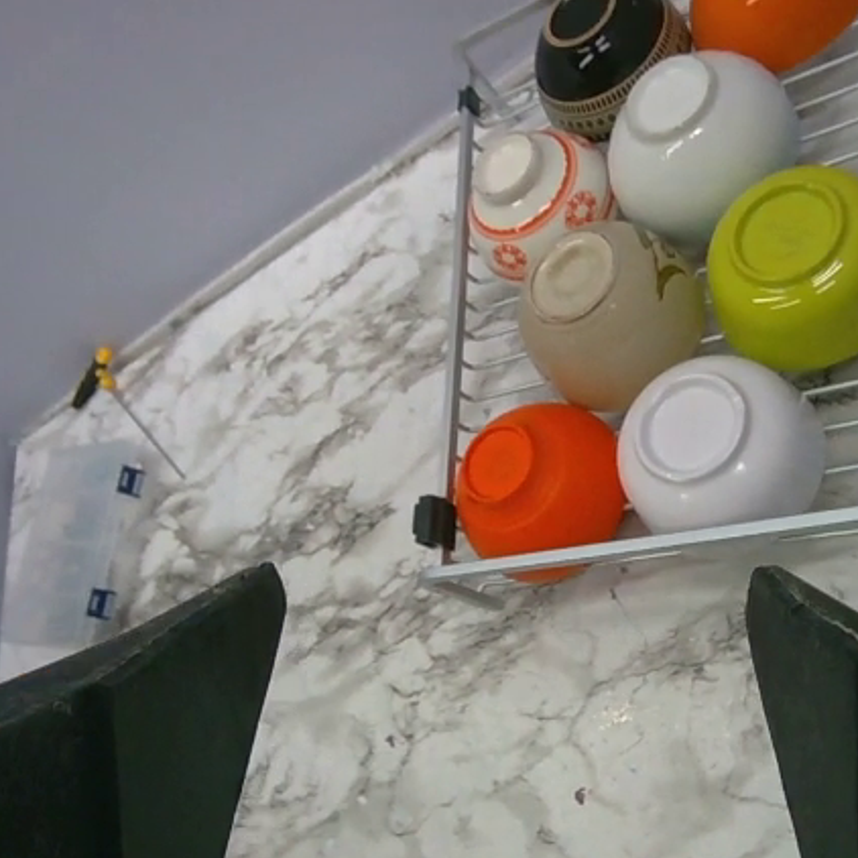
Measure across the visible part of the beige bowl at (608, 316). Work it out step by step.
Physical size: about 10.2 cm
Edge pixels: (539, 367), (678, 254)
Size in the image = sqrt((678 - 539)^2 + (367 - 254)^2) = 179 px
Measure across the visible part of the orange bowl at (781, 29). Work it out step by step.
Physical size: about 9.3 cm
Edge pixels: (692, 31), (842, 31)
Size in the image = 842 - 692 = 150 px
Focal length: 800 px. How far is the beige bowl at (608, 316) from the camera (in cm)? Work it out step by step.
Distance = focal length * physical size / size in the image = 800 * 10.2 / 179 = 45.6 cm
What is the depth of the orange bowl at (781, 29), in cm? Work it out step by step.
Distance = focal length * physical size / size in the image = 800 * 9.3 / 150 = 49.6 cm
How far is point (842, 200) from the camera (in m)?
0.396
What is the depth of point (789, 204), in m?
0.410
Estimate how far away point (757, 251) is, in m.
0.412
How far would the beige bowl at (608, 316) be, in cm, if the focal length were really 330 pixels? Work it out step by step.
Distance = focal length * physical size / size in the image = 330 * 10.2 / 179 = 18.8 cm
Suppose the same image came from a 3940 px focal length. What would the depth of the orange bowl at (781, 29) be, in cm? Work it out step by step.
Distance = focal length * physical size / size in the image = 3940 * 9.3 / 150 = 244.3 cm
